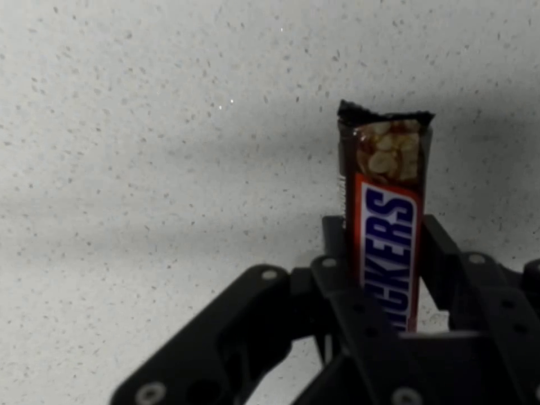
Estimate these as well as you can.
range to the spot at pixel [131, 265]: 273 mm
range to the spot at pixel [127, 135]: 239 mm
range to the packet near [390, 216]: 144 mm
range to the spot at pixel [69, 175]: 251 mm
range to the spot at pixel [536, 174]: 234 mm
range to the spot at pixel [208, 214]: 256 mm
